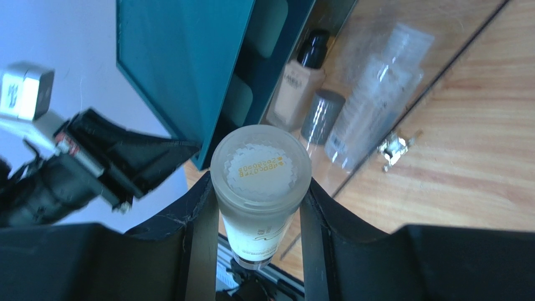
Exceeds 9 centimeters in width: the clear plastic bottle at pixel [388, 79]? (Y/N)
N
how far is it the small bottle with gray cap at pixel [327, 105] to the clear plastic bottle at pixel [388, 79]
~6.1 centimeters
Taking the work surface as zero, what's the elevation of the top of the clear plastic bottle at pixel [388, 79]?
~11.8 centimeters
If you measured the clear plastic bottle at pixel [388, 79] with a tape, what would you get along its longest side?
~11.9 centimeters
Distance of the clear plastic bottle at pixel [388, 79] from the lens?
~19.7 centimeters
